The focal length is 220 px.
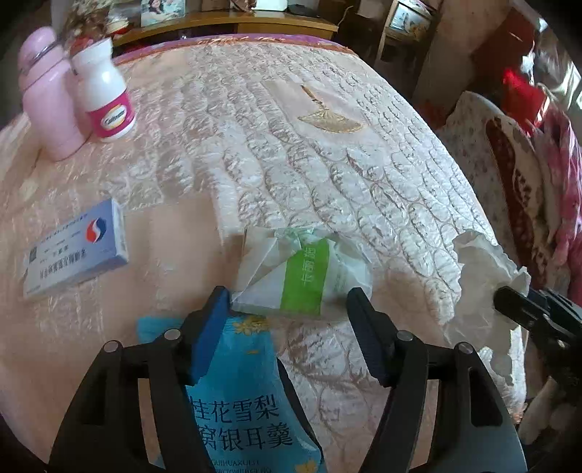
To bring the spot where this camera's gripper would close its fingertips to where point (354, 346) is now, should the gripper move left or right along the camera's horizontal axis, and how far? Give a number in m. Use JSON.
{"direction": "right", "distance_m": 0.042}

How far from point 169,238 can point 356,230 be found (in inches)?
5.20

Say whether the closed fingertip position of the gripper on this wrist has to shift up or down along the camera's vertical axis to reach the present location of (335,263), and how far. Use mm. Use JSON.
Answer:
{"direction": "up", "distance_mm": 21}

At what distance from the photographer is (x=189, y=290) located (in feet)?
0.40

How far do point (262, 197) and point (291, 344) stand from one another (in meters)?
0.10

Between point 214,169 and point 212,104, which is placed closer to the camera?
point 214,169

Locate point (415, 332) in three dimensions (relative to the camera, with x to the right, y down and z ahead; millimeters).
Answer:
(93, 69, 133)

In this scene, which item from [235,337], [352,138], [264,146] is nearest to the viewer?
[235,337]

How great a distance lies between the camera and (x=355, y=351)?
0.402 ft

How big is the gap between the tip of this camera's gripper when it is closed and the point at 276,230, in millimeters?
40

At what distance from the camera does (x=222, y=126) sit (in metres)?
0.19

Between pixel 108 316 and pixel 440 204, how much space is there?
0.30 meters

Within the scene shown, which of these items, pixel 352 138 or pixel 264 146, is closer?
pixel 264 146

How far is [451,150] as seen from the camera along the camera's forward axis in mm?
682

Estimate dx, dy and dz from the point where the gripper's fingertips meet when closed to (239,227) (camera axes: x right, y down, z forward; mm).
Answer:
(-32, -42, 16)

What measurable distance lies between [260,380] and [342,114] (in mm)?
267

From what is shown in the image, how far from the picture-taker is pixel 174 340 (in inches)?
2.73

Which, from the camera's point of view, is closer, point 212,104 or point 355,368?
point 355,368

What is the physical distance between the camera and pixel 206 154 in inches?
6.67

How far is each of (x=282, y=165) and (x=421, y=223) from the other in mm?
134

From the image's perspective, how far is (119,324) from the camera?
103mm

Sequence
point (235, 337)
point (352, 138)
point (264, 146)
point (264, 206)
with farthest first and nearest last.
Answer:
point (352, 138) → point (264, 146) → point (264, 206) → point (235, 337)

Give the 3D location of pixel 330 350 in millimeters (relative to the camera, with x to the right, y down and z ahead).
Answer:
(26, 67, 121)

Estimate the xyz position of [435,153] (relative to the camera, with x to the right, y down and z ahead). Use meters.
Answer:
(0.200, -0.115, 0.241)

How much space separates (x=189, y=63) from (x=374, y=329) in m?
0.41

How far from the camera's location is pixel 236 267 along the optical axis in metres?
0.14

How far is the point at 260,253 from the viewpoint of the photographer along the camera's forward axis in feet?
0.40
